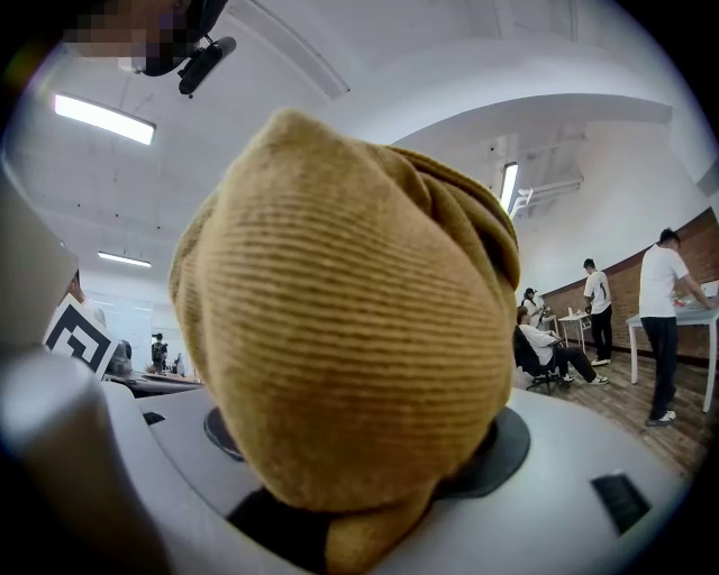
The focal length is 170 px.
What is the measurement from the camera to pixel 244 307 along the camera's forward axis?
6.7 cm

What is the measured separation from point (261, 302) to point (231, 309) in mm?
18

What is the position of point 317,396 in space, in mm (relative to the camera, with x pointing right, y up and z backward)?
(-19, -46, -63)

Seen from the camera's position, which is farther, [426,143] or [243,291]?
[426,143]

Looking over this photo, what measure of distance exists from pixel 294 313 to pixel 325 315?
1.3 centimetres

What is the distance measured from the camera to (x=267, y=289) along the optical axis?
0.219ft

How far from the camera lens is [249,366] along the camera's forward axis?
0.065 meters

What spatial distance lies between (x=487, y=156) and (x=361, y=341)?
10.490ft

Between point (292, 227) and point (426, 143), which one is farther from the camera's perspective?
point (426, 143)

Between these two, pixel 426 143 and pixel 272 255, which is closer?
pixel 272 255

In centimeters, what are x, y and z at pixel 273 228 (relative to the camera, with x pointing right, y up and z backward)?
(-3.9, 2.7, -6.7)

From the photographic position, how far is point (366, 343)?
0.066m

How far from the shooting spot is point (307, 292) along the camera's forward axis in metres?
0.067

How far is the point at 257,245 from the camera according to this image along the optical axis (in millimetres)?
67

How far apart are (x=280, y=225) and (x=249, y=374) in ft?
0.229

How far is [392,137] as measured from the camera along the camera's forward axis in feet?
2.233

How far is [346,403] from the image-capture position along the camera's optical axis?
0.063 meters
